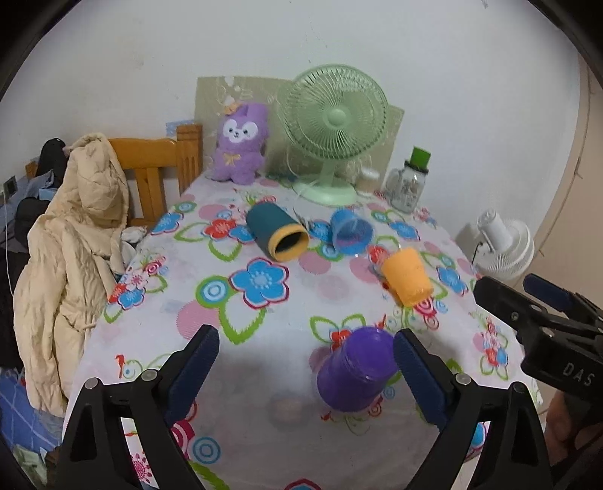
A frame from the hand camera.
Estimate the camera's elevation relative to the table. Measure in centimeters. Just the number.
23.6

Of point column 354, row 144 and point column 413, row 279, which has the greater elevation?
point column 354, row 144

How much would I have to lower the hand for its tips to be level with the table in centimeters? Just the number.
12.6

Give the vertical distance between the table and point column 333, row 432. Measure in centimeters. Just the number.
0.0

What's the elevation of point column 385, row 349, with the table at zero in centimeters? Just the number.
7.8

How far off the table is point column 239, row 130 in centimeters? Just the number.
13.7

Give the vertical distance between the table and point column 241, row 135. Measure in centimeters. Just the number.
12.6

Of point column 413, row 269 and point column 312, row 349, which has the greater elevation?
point column 413, row 269

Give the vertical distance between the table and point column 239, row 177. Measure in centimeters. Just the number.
1.9

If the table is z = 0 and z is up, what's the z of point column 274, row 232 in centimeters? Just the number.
4.9

